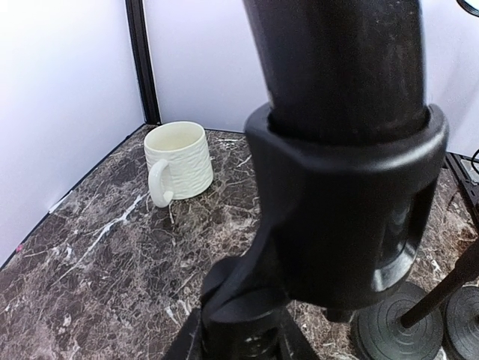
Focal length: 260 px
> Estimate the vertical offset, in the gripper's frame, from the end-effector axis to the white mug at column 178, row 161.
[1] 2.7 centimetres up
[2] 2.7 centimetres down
2
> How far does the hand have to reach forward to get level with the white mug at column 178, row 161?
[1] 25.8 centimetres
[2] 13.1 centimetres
1
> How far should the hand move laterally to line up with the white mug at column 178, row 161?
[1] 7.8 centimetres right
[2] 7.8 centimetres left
2
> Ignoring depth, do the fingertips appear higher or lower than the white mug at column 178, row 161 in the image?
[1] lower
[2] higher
1
